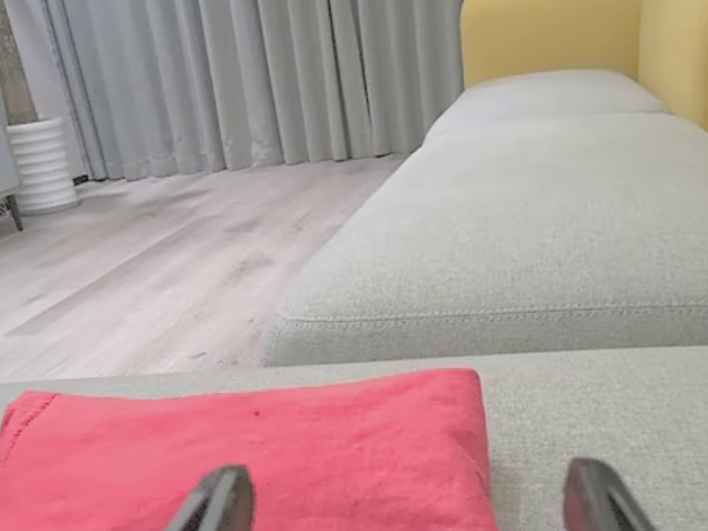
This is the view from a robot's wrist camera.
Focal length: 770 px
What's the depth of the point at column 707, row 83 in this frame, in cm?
158.2 centimeters
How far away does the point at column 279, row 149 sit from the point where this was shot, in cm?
396.5 centimeters
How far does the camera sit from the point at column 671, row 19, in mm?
1988 millimeters
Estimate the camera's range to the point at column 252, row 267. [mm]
2197 millimeters
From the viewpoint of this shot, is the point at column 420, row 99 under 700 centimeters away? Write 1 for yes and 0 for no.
1
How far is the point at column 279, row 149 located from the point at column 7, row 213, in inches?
50.0 inches
